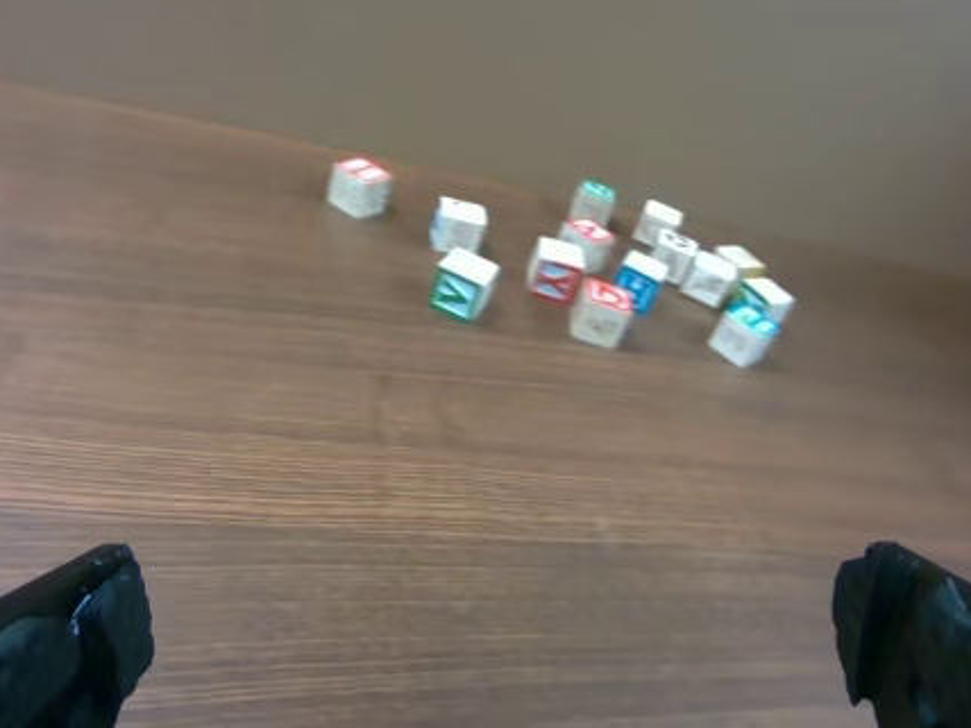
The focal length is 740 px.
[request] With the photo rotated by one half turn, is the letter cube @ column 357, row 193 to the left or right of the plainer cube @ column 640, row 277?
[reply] Right.
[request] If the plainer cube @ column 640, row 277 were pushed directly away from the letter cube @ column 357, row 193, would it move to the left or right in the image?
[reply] Right.
